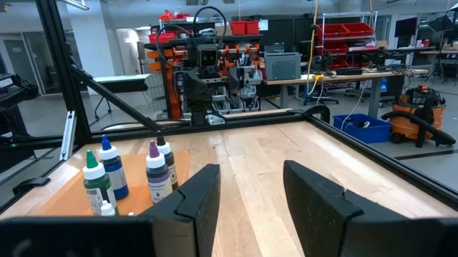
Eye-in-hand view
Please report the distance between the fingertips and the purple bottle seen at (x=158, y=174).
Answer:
285 millimetres.
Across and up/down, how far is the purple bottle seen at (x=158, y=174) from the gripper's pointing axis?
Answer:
124 millimetres left, 137 millimetres down.
